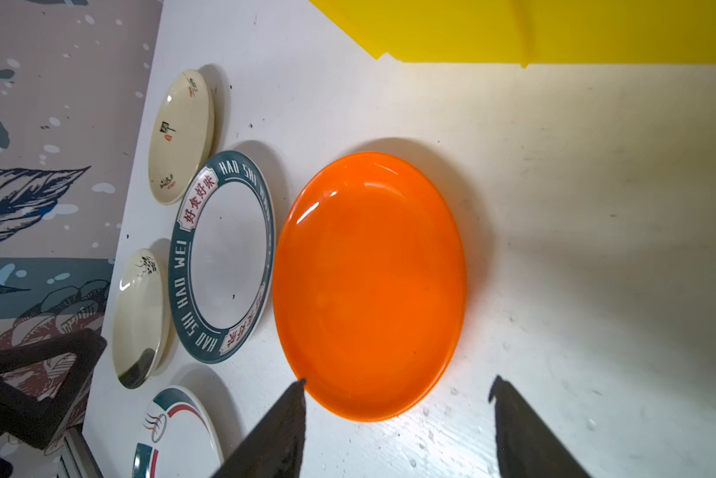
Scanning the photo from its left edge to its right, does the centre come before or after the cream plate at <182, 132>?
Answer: after
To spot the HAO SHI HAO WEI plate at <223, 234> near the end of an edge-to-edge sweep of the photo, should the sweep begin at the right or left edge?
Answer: right
